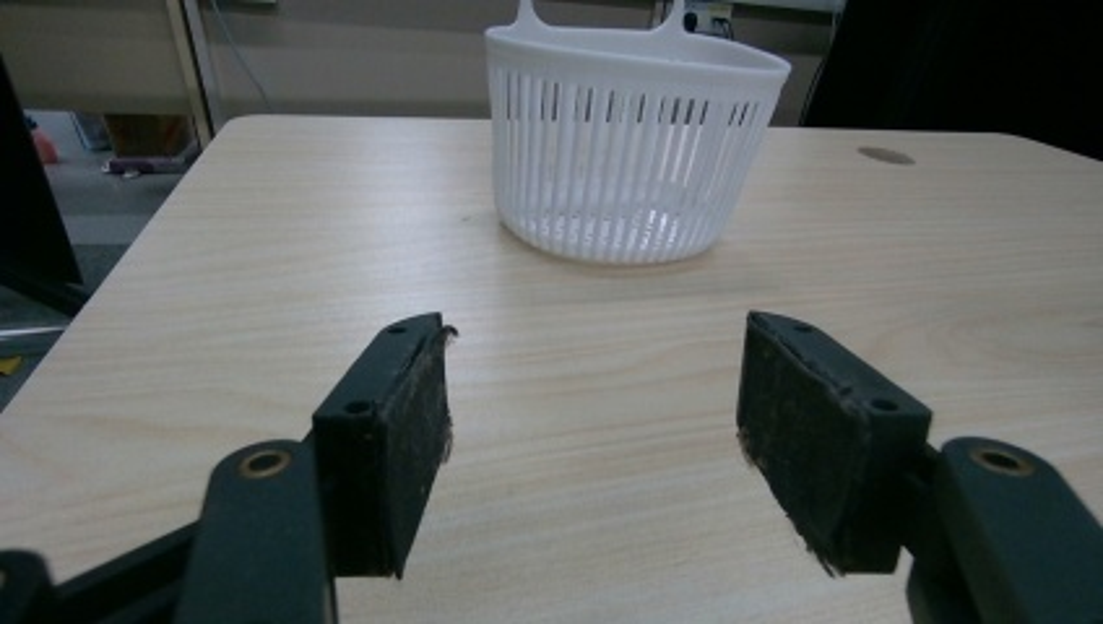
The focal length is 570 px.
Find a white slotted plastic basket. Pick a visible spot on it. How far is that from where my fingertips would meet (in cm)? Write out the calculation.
Where the fingertips would meet: at (599, 350), depth ≈ 11.4 cm
White slotted plastic basket: at (633, 110), depth ≈ 23.5 cm
Forward = object depth − fingertip depth = 23.5 − 11.4 = 12.1 cm
Right of the fingertips ≈ 2.5 cm
Down from the fingertips ≈ -9.2 cm
Straight-line distance = √(forward² + right² + down²) = √(12.1² + 2.5² + (-9.2)²) = 15.4 cm
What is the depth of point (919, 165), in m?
0.516
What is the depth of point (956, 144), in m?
0.609
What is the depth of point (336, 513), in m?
0.069
